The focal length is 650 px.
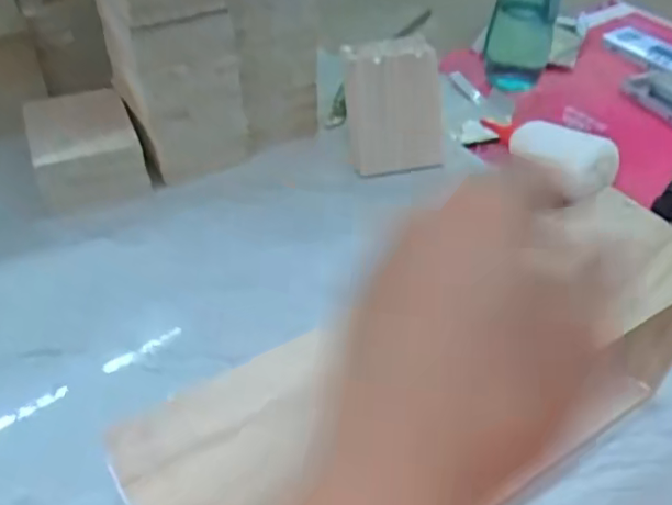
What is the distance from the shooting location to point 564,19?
911 millimetres

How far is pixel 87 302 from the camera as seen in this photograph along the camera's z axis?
1.687 feet

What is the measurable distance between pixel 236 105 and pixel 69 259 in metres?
0.204

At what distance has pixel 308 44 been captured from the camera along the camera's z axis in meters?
0.626

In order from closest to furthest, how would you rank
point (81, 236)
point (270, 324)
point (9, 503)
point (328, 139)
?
point (9, 503), point (270, 324), point (81, 236), point (328, 139)

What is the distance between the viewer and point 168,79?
555 mm

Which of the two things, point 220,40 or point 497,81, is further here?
point 497,81

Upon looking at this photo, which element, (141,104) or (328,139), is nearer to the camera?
(141,104)

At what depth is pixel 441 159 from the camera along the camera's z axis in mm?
730

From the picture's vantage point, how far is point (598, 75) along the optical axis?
0.810m

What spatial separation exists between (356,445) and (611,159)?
0.459m

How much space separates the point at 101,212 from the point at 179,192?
70mm

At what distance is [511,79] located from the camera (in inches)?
32.98

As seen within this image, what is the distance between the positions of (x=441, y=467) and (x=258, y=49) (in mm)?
444

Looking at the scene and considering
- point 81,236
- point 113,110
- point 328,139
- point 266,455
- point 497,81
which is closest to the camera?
point 266,455

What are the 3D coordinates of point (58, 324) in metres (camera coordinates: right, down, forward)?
(-0.213, 0.055, 0.500)

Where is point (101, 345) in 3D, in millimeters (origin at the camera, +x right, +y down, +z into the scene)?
(-172, 68, 478)

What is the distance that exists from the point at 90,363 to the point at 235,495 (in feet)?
0.793

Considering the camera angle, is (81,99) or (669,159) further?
(669,159)

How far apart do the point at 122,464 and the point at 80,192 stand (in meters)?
0.356

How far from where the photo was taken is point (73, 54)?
0.663 metres

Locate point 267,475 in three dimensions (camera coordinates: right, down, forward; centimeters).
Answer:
(-2.8, 9.2, 26.8)

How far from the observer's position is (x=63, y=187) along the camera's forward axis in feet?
1.844
